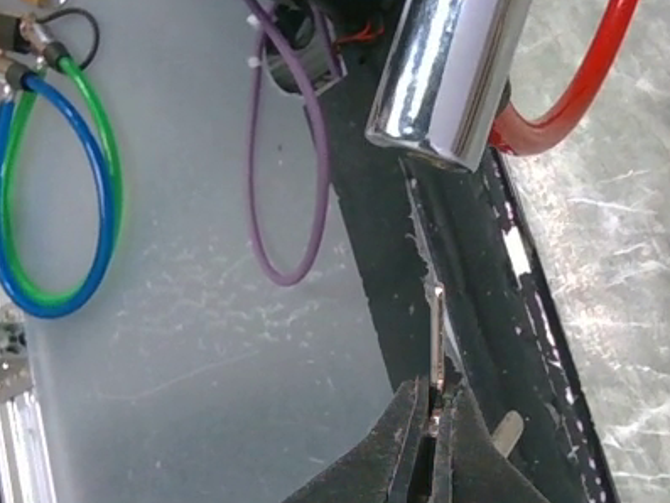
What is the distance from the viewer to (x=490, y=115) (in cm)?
14.8

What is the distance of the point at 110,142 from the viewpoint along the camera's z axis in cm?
68.4

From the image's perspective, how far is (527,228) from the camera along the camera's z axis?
441mm

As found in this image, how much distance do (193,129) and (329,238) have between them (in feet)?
0.563

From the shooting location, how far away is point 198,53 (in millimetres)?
634

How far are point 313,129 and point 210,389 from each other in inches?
8.46

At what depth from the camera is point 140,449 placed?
631 mm

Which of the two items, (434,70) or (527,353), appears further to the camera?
(527,353)

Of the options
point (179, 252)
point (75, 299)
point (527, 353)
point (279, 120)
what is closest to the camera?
point (527, 353)

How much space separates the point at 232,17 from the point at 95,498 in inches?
16.50

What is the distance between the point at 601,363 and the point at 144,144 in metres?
0.435

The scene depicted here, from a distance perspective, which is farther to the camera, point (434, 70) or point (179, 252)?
point (179, 252)

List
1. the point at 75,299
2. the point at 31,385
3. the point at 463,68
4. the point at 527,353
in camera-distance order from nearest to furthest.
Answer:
the point at 463,68 → the point at 527,353 → the point at 75,299 → the point at 31,385

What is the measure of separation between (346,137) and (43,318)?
1.157 ft

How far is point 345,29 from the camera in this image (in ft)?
1.696

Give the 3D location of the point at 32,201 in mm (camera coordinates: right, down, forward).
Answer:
(-279, -45, 753)

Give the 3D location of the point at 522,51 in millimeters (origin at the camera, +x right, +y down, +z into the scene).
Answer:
(118, -125, 455)

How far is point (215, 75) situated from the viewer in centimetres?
61.8

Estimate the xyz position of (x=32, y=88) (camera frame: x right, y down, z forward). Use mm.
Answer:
(-266, -144, 726)

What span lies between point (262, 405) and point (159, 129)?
25.4cm

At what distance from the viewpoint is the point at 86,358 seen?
2.248ft

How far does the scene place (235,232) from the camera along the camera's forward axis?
586 mm

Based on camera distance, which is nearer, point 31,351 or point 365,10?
point 365,10
